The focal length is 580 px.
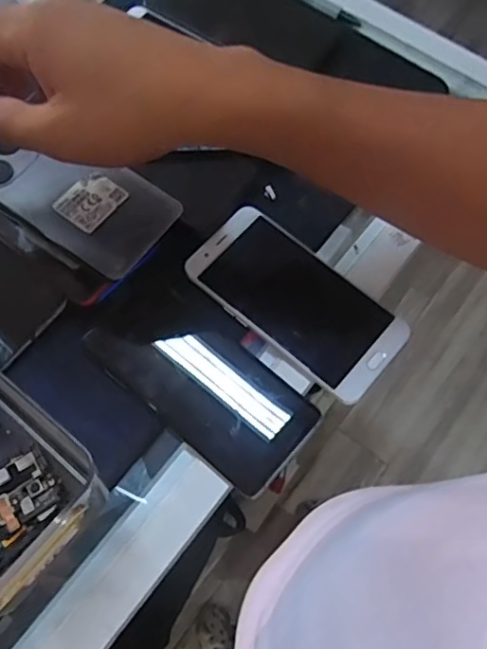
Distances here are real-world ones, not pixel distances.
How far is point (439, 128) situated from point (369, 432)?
118.3 cm

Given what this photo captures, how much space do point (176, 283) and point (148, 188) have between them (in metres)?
0.068

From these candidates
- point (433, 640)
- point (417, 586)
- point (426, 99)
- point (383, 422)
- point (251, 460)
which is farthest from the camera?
point (383, 422)

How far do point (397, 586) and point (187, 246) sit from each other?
0.256 meters

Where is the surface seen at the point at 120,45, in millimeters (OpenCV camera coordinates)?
(-57, -129, 273)

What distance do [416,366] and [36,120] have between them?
1.347m

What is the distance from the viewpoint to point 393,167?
0.323m

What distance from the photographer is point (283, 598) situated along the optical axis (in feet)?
1.171

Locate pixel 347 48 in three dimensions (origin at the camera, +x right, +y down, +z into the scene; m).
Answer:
(0.088, -0.234, 0.504)

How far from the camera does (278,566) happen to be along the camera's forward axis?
0.413 meters

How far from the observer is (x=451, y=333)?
148.0 centimetres

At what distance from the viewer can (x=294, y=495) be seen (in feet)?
4.509

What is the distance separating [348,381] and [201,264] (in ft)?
0.426

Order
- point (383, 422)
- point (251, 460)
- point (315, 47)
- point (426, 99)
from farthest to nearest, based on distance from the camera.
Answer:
point (383, 422) > point (315, 47) > point (251, 460) > point (426, 99)

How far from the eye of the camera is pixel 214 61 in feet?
0.931

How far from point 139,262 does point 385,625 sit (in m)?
0.254

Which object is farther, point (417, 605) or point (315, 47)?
point (315, 47)

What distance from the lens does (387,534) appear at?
0.991ft

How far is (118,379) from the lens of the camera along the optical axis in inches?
15.07

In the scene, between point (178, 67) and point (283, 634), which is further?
point (283, 634)

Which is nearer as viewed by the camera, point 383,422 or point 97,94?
point 97,94

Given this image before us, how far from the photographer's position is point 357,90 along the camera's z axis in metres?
0.304

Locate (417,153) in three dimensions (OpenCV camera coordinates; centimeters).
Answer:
(9.3, -9.1, 31.6)
